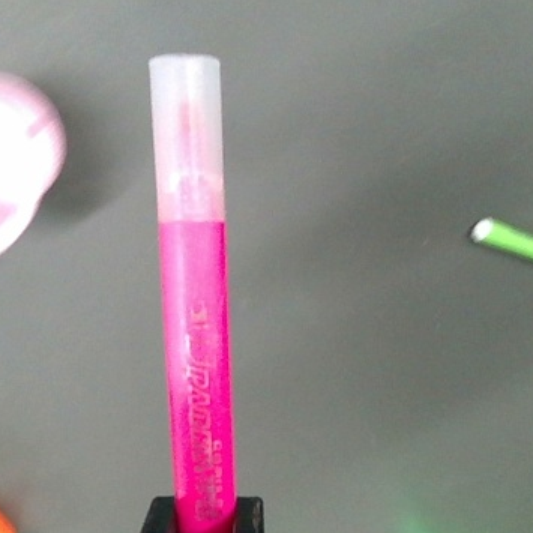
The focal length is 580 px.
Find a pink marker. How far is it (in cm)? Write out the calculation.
Location: (185, 81)
Endpoints: (166, 327), (228, 325)
Size in the image = √((228 - 166)² + (327 - 325)²) = 62 px
Physical size ≈ 1.4 cm
Distance = focal length × physical size / size in the image = 580 × 1.4 / 62 = 13.1 cm
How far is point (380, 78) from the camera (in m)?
0.392
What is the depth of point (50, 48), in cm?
36.3
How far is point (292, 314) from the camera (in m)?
0.468
